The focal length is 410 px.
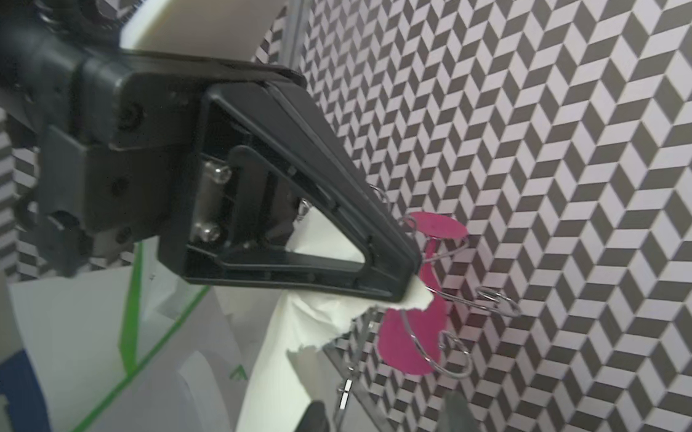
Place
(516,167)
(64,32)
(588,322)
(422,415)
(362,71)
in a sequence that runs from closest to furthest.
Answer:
(64,32) < (588,322) < (516,167) < (422,415) < (362,71)

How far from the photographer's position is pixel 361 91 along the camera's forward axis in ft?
2.134

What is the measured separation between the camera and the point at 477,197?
1.626ft

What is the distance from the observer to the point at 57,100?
0.116 m

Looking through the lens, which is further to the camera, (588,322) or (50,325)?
(50,325)

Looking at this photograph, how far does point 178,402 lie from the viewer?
0.350 meters

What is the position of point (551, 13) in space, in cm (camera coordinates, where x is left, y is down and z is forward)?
(-21.7, -20.0, 41.4)

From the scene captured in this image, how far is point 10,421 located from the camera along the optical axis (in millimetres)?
356

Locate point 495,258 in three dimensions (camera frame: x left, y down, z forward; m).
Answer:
(-0.175, 0.044, 0.480)

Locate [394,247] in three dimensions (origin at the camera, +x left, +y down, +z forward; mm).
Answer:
(-16, 9, 130)

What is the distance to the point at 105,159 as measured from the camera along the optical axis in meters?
0.121

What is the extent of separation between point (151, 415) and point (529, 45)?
19.04 inches

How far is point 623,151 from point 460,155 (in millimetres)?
180

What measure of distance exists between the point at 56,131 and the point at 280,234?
78 mm

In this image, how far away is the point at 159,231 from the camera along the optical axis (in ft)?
0.486

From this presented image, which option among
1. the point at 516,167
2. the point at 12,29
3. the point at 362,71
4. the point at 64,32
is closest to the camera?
the point at 64,32

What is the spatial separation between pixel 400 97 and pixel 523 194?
0.743ft

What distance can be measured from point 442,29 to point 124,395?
19.71 inches

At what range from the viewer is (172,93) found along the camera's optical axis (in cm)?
12.2

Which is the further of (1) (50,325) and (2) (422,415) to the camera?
(1) (50,325)

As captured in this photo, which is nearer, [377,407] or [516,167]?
[516,167]

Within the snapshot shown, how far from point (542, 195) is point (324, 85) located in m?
0.428

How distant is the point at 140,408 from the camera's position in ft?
1.058
